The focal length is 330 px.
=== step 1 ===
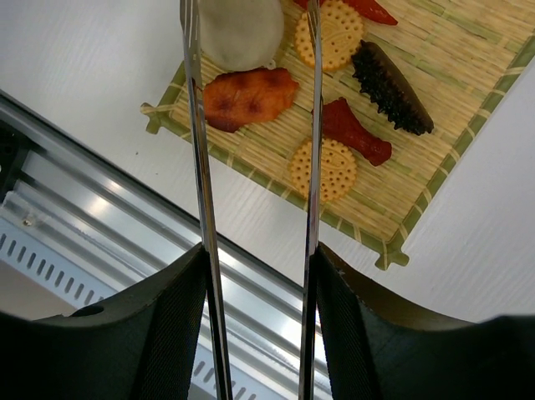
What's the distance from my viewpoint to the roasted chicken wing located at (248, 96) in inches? roughly 9.0 inches
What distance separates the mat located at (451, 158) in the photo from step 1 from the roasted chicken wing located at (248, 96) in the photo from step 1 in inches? roughly 5.9 inches
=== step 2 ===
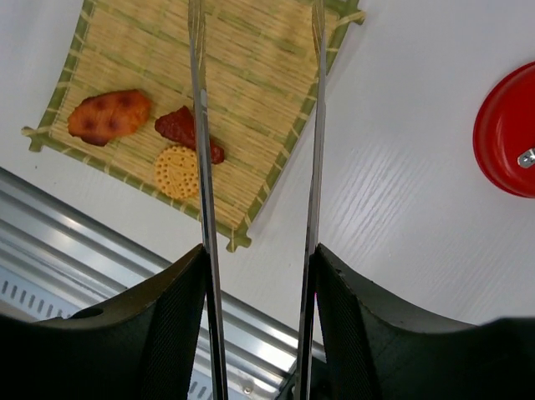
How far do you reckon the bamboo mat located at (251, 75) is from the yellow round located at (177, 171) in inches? roughly 4.0 inches
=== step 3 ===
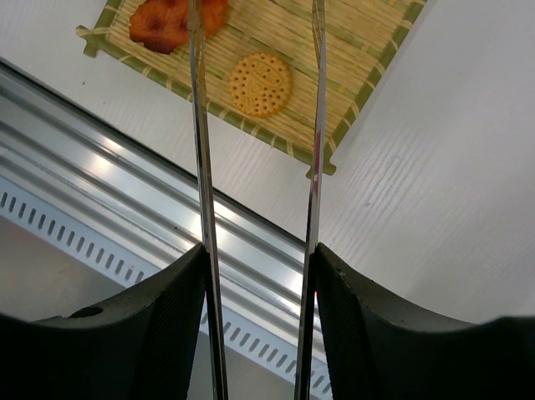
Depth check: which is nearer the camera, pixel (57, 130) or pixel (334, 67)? pixel (334, 67)
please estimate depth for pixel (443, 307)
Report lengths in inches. roughly 11.5 inches
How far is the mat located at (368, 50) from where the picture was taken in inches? roughly 9.5 inches
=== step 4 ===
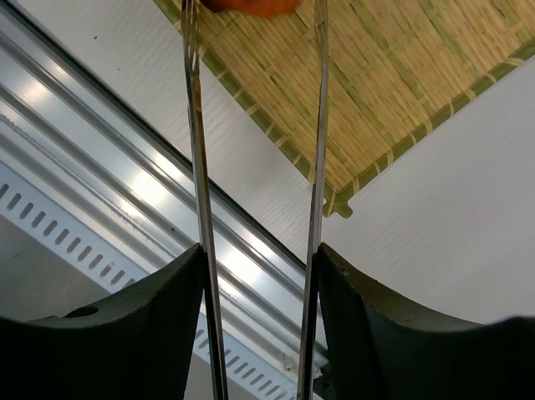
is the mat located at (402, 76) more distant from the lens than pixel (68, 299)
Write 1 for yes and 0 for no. 0
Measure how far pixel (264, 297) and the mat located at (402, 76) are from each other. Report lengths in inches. roughly 8.1 inches
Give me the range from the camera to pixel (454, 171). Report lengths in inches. roughly 9.8 inches
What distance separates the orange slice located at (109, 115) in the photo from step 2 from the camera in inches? roughly 10.7 inches
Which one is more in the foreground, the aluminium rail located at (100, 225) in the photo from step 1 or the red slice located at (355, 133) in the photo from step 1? the red slice
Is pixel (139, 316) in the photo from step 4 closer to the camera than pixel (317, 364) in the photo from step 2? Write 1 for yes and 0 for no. 1
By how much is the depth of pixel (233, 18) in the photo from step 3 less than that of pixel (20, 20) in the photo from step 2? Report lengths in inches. 1.5 inches
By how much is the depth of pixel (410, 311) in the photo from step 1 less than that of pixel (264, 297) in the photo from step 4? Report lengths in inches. 8.3 inches
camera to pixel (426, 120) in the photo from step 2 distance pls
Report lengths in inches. roughly 10.5 inches
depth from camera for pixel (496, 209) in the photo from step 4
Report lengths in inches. roughly 10.2 inches
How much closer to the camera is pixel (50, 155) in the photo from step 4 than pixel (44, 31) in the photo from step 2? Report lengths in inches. 1.7 inches
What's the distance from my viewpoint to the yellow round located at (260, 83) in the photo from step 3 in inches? roughly 9.7 inches
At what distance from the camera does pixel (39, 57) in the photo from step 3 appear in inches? roughly 11.1 inches
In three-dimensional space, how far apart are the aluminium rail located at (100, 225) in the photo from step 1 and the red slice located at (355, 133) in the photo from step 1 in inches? roughly 8.9 inches
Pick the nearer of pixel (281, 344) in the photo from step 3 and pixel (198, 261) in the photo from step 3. pixel (198, 261) in the photo from step 3
